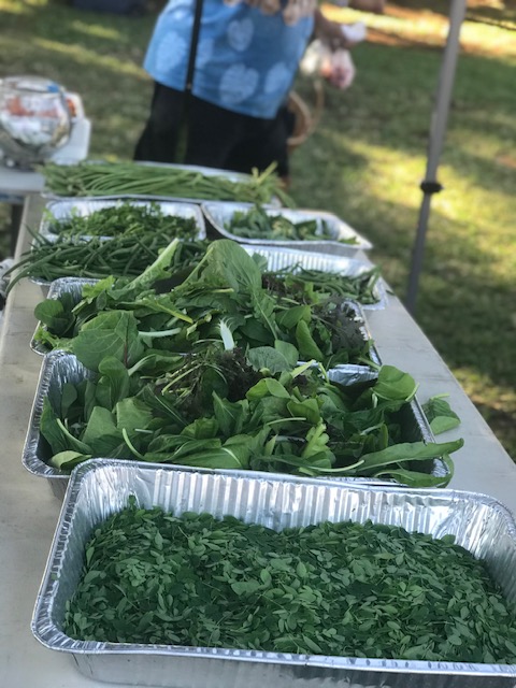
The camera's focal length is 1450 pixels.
Distance of the plastic bag at 328,65 from camera < 220 cm? (yes/no)
no
Which is at less depth: the wicker basket at 304,116 or the bundle of green beans at 159,182?
the bundle of green beans
Looking at this photo, what's the depth of the rectangular foil container at 76,373 (centimeters)?
~198 cm
What's the camera depth reading for pixel 63,541 (centimeters)?
~170 cm
What's the depth of pixel 255,370 in this frame (centimeters)?
~191 cm
What's the 3D distance pixel 96,456 to the rectangular foil container at 76,373 (centimeters)?
~18 cm
Depth estimate for pixel 217,44, please. I need it in centimeters.
~320 cm
From the camera, how far is pixel 96,456 (centimeters)?
~183 cm
